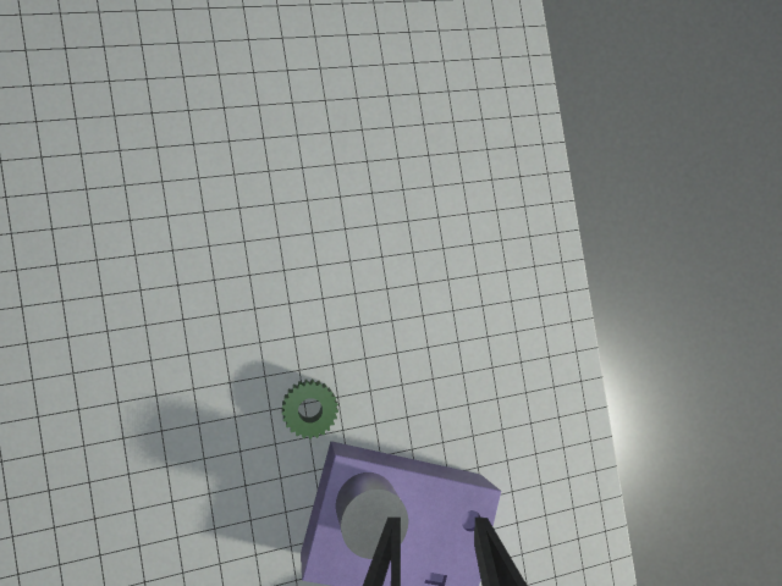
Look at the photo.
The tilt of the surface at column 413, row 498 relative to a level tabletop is 0 degrees.
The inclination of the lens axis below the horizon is 78 degrees.
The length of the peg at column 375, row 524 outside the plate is 3 centimeters.
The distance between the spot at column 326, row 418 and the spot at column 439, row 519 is 9 centimeters.
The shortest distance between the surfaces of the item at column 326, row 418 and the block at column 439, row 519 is 1 centimeter.
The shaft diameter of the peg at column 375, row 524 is 3 centimeters.
